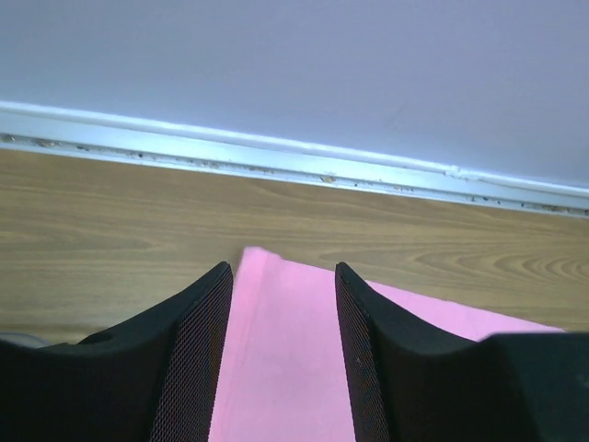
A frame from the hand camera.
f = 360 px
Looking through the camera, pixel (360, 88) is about 28.8 cm away.
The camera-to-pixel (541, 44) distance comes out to 23.5 cm.
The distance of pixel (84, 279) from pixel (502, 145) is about 40.5 cm.
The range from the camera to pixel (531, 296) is 37.6 cm.
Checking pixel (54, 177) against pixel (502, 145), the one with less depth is pixel (54, 177).
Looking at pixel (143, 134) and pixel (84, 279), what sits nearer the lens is pixel (84, 279).
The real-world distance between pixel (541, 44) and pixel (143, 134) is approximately 32.4 cm.
